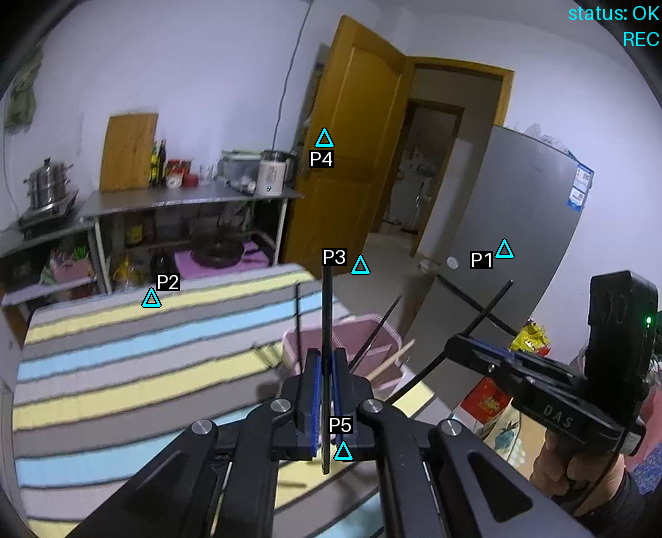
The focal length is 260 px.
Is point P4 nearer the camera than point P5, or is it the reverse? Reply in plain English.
That's point P5.
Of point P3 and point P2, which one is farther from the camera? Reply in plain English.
It's point P3.
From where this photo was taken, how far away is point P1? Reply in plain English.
It's about 2.8 feet away.
